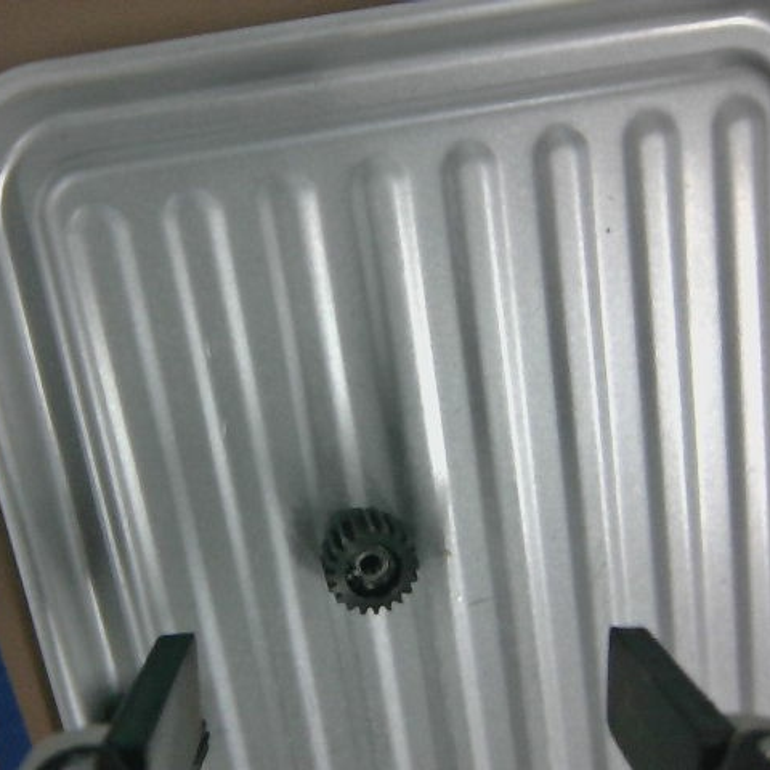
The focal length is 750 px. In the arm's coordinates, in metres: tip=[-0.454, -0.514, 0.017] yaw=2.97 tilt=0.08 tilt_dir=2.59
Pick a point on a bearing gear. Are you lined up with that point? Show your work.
Bearing gear: at (369, 562)
Going straight down, the gripper lands at: (384, 607)
Offset right in the image ≈ -0.004 m
Offset up in the image ≈ 0.016 m
Image right, in the arm's axes = (cos(yaw), sin(yaw)) = (cos(2.97), sin(2.97)) = (-0.985, 0.171)
Image up, in the arm's axes = (-sin(yaw), cos(yaw)) = (-0.171, -0.985)
Move = offset right × image right + offset up × image up = -0.004 × (-0.985, 0.171) + 0.016 × (-0.171, -0.985) = (0.001, -0.016) m
New position = tip + move = (-0.454, -0.514) + (0.001, -0.016) = (-0.453, -0.530) m
Length of the move = √(0.001² + (-0.016)²) = 0.016 m
Lined up (within 0.02 m)? 0.016 < 0.02, so yes
